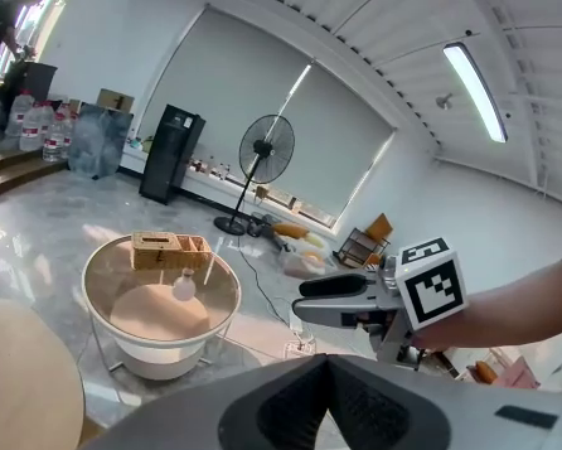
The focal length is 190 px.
distance the spot at (379, 103) and the spot at (189, 262)
I need it in metres.
=> 3.50
The spot at (465, 177) is how far from the spot at (163, 175) (metres)?
=> 4.54
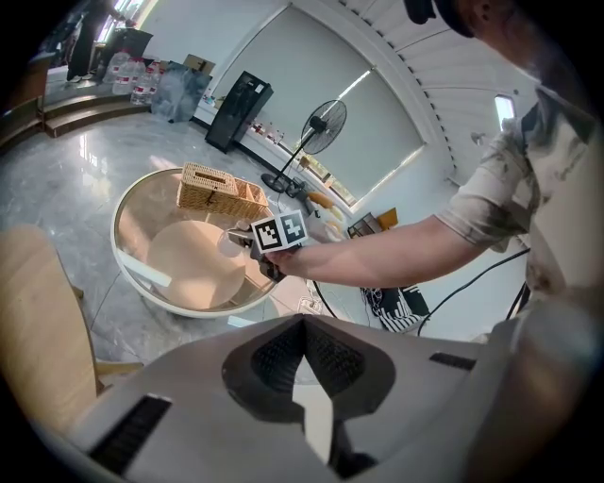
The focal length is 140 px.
distance the spot at (336, 162) and the spot at (282, 124)
I need it in metres.
=> 1.21
The spot at (346, 184) is how far from the spot at (181, 319) (metres)?
=> 3.18
